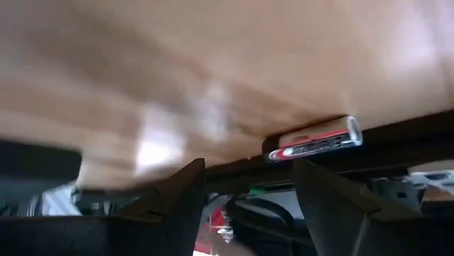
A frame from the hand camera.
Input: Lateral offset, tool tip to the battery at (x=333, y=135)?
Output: Right by 3.6 centimeters
